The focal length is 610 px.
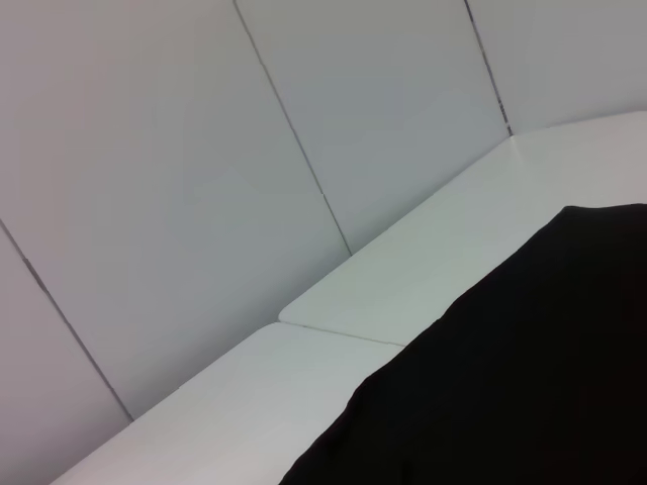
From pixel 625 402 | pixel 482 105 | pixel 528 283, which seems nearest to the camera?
pixel 625 402

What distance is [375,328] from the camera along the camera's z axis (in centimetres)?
67.3

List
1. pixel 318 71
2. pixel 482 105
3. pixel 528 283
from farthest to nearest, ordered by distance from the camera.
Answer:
1. pixel 482 105
2. pixel 318 71
3. pixel 528 283

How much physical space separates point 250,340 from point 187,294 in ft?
0.351

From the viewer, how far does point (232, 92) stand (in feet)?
2.729

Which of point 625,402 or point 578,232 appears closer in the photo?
point 625,402

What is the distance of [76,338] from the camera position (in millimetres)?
755

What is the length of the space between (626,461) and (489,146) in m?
0.781

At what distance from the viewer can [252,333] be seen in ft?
2.875

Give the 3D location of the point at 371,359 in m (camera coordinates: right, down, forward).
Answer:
(0.042, 0.116, 0.617)

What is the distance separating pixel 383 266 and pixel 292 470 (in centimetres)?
37.8

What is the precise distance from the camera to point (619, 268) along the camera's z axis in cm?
56.1

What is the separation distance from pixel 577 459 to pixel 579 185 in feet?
1.557

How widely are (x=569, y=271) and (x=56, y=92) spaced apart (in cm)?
59.9

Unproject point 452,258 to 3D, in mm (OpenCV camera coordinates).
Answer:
(151, 17, 751)

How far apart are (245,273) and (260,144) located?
0.182 metres

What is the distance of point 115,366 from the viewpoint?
78.3 centimetres

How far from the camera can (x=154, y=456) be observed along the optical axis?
636mm

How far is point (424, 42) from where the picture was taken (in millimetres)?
988

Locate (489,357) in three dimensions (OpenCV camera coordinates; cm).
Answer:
(13.7, 9.6, 52.4)

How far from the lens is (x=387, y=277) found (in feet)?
2.573

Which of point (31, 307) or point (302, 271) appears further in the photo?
point (302, 271)
